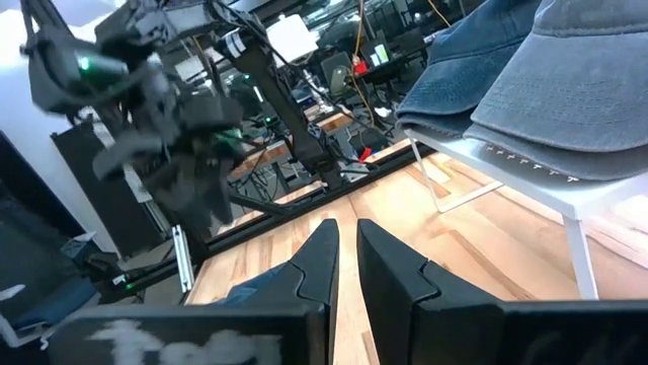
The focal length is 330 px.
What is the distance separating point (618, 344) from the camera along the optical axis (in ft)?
0.115

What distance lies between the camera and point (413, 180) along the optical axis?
0.691m

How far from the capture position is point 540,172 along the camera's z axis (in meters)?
0.230

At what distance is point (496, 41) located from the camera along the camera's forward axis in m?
0.333

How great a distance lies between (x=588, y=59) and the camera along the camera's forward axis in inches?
7.75

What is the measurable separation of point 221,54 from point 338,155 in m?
0.331

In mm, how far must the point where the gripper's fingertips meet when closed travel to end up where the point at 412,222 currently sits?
467

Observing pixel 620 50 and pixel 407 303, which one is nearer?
pixel 407 303

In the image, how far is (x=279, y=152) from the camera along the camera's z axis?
1.782m

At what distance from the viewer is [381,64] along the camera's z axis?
3937 millimetres

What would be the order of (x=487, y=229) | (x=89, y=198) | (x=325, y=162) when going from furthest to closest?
(x=89, y=198), (x=325, y=162), (x=487, y=229)

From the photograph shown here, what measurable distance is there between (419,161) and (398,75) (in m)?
3.814

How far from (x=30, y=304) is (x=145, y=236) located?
4.888ft

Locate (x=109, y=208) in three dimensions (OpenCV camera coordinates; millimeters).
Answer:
(-2273, 279, 3478)

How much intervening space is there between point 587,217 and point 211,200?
0.320 meters

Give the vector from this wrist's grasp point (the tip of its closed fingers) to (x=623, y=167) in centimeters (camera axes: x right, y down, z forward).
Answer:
(16.0, -2.7, 7.6)

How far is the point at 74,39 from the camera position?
296mm

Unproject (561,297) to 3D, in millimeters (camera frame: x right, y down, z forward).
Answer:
(235, 114, 322)

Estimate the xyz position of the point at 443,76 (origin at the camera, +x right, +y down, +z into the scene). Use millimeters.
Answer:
(135, -118, 368)

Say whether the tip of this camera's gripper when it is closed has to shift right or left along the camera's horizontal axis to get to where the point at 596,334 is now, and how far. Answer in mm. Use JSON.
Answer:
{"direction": "right", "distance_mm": 18}

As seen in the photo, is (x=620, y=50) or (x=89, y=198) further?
(x=89, y=198)

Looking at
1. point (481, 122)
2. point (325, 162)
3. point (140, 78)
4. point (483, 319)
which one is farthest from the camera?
point (325, 162)

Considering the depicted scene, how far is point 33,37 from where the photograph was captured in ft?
0.974

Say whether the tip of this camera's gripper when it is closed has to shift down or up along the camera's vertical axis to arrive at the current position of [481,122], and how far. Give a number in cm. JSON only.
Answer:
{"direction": "up", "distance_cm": 6.3}

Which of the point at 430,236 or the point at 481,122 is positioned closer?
the point at 481,122

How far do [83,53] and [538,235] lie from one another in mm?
530

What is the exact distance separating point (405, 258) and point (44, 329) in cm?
274.4
